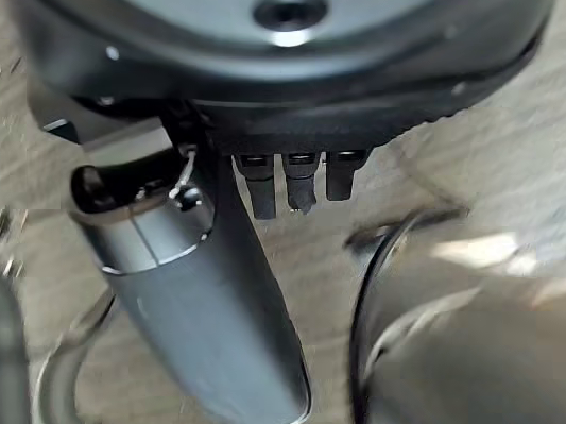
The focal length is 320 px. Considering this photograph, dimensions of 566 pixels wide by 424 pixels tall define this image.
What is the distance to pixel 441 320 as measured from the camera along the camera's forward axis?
0.691 ft

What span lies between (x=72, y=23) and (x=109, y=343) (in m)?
0.97

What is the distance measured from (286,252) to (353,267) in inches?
5.83

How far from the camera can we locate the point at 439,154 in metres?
0.64

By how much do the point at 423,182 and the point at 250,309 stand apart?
2.120 feet

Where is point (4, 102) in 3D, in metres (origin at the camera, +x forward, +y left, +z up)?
(0.809, 0.723, 0.284)

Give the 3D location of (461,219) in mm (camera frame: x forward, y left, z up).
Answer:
(644, -343, -16)

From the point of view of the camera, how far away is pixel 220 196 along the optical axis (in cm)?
6.9

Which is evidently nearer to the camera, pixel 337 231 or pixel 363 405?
pixel 363 405

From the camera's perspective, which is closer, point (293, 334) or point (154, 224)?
point (154, 224)

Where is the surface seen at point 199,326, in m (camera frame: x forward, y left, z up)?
(0.071, 0.019, -0.026)

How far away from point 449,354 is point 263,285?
15.2cm

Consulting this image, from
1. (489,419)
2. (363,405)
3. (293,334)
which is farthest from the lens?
(363,405)

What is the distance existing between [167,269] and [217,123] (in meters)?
0.03

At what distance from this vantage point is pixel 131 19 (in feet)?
0.14

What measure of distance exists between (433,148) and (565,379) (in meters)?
0.57

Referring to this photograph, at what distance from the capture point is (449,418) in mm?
150

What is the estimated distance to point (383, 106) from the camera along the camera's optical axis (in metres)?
0.06

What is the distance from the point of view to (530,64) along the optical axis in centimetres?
61.1

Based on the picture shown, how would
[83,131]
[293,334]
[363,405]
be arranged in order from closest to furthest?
[83,131] → [293,334] → [363,405]

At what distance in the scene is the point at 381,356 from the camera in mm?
215

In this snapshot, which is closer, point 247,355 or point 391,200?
point 247,355

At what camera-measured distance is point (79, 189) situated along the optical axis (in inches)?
2.47
